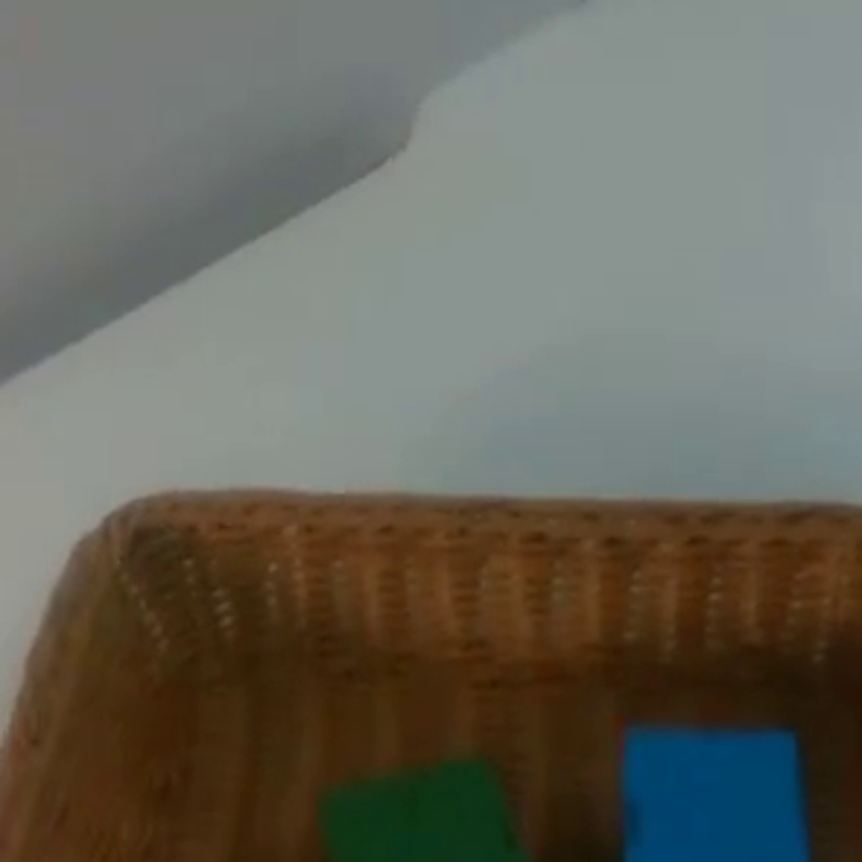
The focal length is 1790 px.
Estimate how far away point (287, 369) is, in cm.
71.1
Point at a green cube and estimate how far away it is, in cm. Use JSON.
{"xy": [425, 848], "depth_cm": 48.0}
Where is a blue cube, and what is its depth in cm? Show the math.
Location: (717, 848)
Endpoints: (623, 853), (807, 853)
Span in pixels = 807 - 623 = 184 px
Physical span: about 4.9 cm
Distance = focal length * physical span / span in pixels = 1790 * 4.9 / 184 = 47.7 cm
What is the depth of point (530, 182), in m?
0.793
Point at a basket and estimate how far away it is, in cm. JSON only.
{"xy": [249, 650], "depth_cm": 58.6}
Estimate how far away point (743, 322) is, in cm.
72.3
